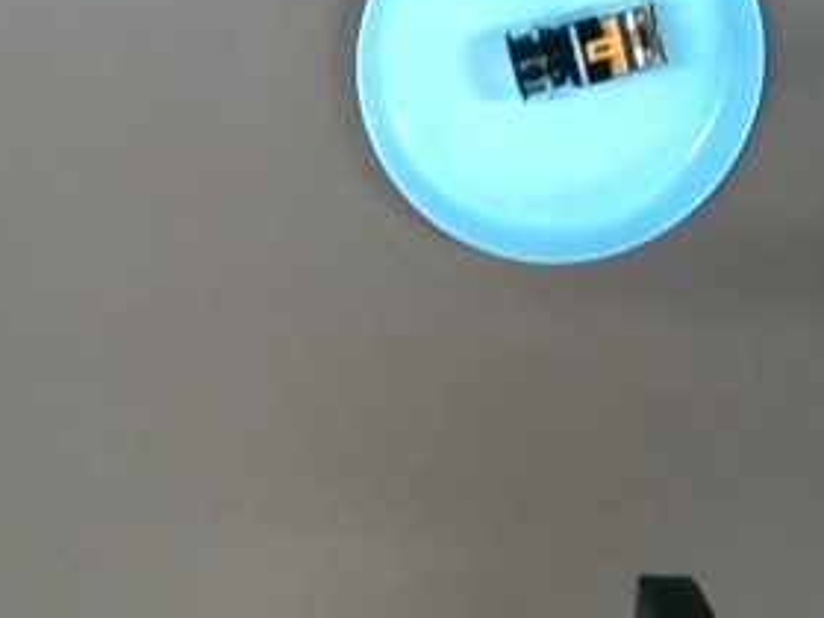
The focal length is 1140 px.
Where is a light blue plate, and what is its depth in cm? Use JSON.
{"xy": [575, 178], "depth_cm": 55.0}
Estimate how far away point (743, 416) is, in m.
0.577
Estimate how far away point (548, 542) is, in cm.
60.0
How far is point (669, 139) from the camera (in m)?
0.541
